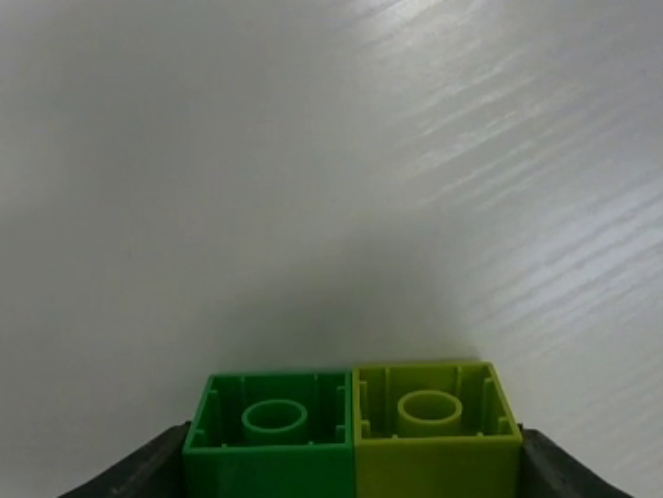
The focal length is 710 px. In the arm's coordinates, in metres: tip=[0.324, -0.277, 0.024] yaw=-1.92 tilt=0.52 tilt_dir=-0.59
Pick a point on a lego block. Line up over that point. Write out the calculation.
Lego block: pixel (436, 429)
Where the gripper would land: (356, 442)
Gap right in the picture ≈ 0.014 m
Gap up in the picture ≈ 0.007 m
Picture right, in the arm's axes = (cos(yaw), sin(yaw)) = (cos(-1.92), sin(-1.92)) = (-0.342, -0.940)
Picture up, in the arm's axes = (-sin(yaw), cos(yaw)) = (0.940, -0.342)
Move = gap right × picture right + gap up × picture up = 0.014 × (-0.342, -0.940) + 0.007 × (0.940, -0.342) = (0.002, -0.016) m
New position = tip + move = (0.324, -0.277) + (0.002, -0.016) = (0.326, -0.293) m
Length of the move = √(0.002² + (-0.016)²) = 0.016 m
Lined up already (within 0.02 m)? 0.016 < 0.02, so yes
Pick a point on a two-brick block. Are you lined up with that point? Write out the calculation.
Two-brick block: pixel (387, 444)
Where the gripper would land: (356, 442)
Gap right in the picture ≈ 0.004 m
Gap up in the picture ≈ 0.008 m
Picture right, in the arm's axes = (cos(yaw), sin(yaw)) = (cos(-1.92), sin(-1.92)) = (-0.342, -0.940)
Picture up, in the arm's axes = (-sin(yaw), cos(yaw)) = (0.940, -0.342)
Move = gap right × picture right + gap up × picture up = 0.004 × (-0.342, -0.940) + 0.008 × (0.940, -0.342) = (0.006, -0.006) m
New position = tip + move = (0.324, -0.277) + (0.006, -0.006) = (0.330, -0.283) m
Length of the move = √(0.006² + (-0.006)²) = 0.008 m
Lined up (within 0.02 m)? 0.008 < 0.02, so yes
